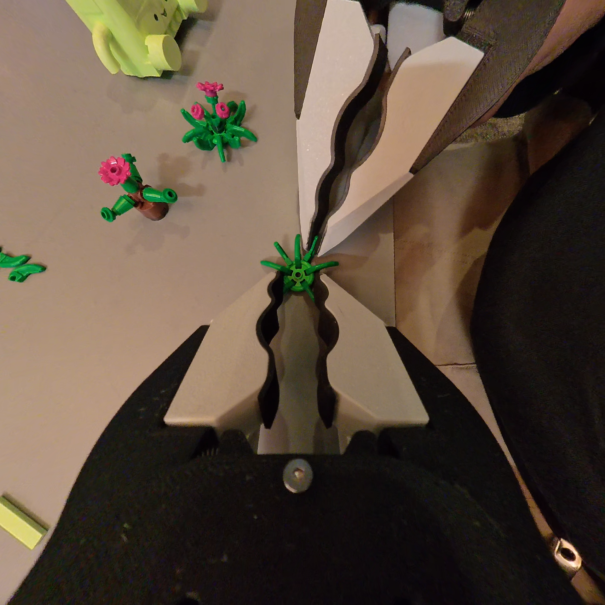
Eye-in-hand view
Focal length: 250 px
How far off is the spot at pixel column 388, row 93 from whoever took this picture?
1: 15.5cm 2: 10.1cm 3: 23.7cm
2
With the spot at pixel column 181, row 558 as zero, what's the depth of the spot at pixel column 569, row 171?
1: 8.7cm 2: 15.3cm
1
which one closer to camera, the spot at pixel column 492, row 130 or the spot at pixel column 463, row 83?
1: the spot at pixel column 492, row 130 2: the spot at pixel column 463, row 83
2
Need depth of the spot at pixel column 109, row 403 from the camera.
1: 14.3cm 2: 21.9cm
1
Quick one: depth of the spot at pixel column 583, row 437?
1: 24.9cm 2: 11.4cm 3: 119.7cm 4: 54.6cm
2
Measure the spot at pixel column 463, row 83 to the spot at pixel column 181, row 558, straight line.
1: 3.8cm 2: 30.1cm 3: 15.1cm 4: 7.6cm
3
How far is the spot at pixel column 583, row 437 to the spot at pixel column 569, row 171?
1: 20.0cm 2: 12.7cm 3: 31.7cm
2
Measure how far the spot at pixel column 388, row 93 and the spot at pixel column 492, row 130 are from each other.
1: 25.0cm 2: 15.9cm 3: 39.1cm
2
